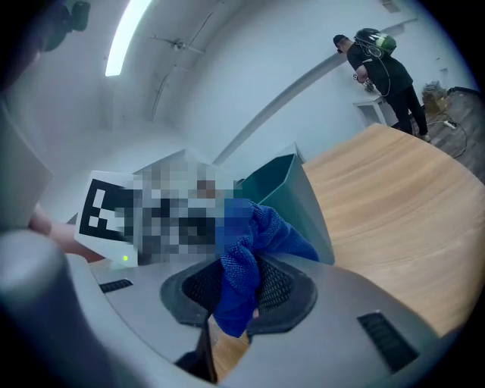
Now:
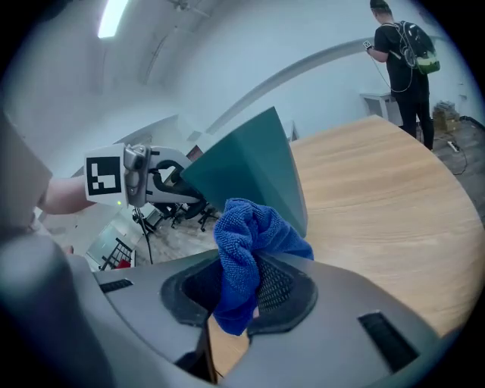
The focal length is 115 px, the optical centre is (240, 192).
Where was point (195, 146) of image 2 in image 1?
[204, 178]
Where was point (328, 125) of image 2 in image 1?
[329, 141]
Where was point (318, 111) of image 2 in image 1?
[317, 130]
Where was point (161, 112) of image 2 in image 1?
[169, 147]
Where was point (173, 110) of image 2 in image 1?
[180, 145]
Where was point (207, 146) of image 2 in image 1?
[215, 177]
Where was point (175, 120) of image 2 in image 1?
[183, 154]
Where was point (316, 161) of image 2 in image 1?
[330, 186]
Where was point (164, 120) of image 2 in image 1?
[173, 154]
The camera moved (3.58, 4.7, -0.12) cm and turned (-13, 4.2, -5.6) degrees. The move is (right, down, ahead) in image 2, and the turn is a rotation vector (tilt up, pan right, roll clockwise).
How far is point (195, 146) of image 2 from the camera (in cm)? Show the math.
Match in image 1: (204, 178)
Lens distortion: small
Corrected for the turn = (204, 178) rotated by (13, -4.2, 5.6) degrees = (195, 145)
Parallax in y = 145 - 146 = -1 px, too small to triangulate
Depth ~ 285.2 cm
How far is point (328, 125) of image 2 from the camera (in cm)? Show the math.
Match in image 1: (329, 141)
Lens distortion: too large to triangulate
Depth ~ 145.6 cm
